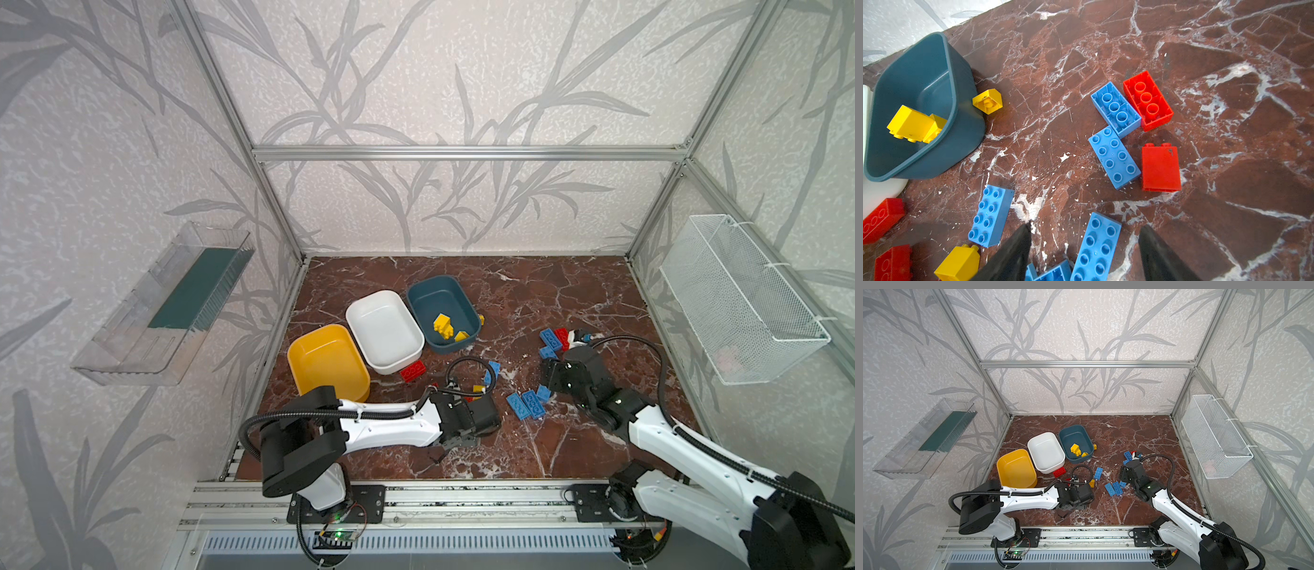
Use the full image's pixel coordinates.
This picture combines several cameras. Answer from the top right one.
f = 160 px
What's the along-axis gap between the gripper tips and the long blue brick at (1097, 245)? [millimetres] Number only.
34
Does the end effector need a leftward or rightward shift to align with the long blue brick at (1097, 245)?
right
